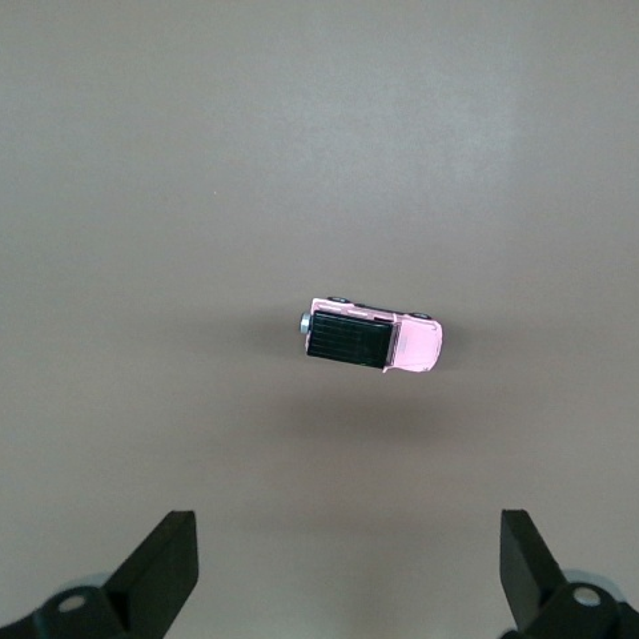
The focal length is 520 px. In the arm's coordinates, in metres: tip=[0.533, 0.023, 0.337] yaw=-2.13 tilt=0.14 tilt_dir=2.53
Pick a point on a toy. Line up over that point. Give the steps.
Toy: pixel (356, 333)
Spot straight below the gripper: (372, 316)
Offset right in the image ≈ -0.014 m
Offset up in the image ≈ -0.013 m
Image right, in the arm's axes = (cos(yaw), sin(yaw)) = (cos(-2.13), sin(-2.13)) = (-0.531, -0.848)
Image up, in the arm's axes = (-sin(yaw), cos(yaw)) = (0.848, -0.531)
Move = offset right · image right + offset up · image up = -0.014 · (-0.531, -0.848) + (-0.013) · (0.848, -0.531) = (-0.004, 0.019) m
Target = tip + move = (0.533, 0.023) + (-0.004, 0.019) = (0.529, 0.042) m
Length of the move = √((-0.004)² + 0.019²) = 0.019 m
Lined up to begin with (within 0.02 m)? 0.019 < 0.02, so yes
